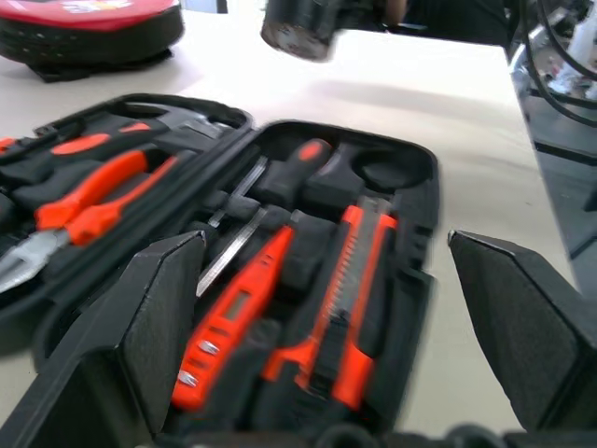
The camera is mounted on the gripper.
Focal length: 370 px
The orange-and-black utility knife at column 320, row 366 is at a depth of 14.2 centimeters.
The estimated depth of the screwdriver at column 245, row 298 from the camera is 16.5 centimeters.
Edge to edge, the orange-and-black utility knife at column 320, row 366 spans 3.7 centimeters.
